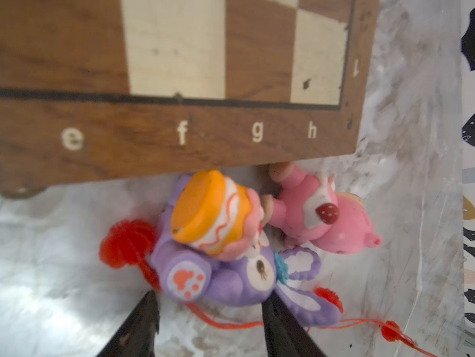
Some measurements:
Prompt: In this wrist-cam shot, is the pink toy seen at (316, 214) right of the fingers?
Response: yep

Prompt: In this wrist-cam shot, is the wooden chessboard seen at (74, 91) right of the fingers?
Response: nope

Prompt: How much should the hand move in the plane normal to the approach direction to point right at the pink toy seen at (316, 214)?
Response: 47 mm right / 37 mm up.

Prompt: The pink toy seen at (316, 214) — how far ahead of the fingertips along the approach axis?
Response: Approx. 11 mm.

